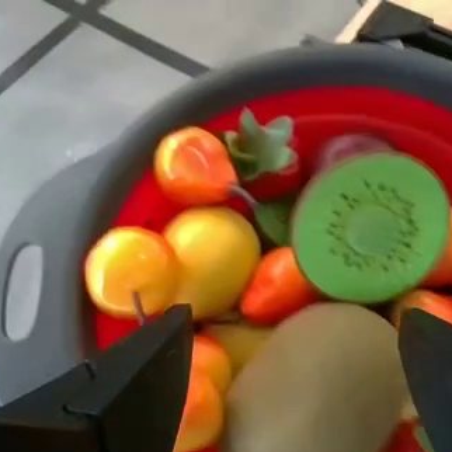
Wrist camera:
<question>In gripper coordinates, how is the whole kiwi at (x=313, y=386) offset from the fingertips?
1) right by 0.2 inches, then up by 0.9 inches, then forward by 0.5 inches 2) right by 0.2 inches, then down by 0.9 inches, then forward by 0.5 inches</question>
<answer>2</answer>
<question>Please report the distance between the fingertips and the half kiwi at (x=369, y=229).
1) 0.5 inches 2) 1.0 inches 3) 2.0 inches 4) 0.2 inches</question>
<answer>3</answer>
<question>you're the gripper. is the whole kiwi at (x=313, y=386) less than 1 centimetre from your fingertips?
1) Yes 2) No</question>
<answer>2</answer>
